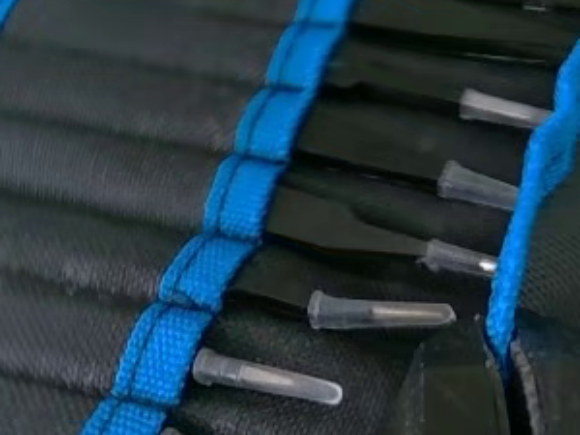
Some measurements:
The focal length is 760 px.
Query: Camera-to-surface at (341, 370) range?
Result: ~123 mm
Query: Camera-to-surface at (302, 136) range?
Result: ~157 mm
Query: Camera-to-surface at (488, 151) range?
Result: ~147 mm
Query: Camera-to-surface at (555, 265) range?
Result: ~107 mm
Query: Camera-to-surface at (122, 287) range?
Result: ~139 mm
Query: Camera-to-surface at (242, 377) range?
Result: ~125 mm
Query: For this image, determine the depth of the surface at (60, 109).
Result: ~168 mm
Query: Could you work out the distance between the surface at (488, 151) and the surface at (242, 377)?
Result: ~64 mm
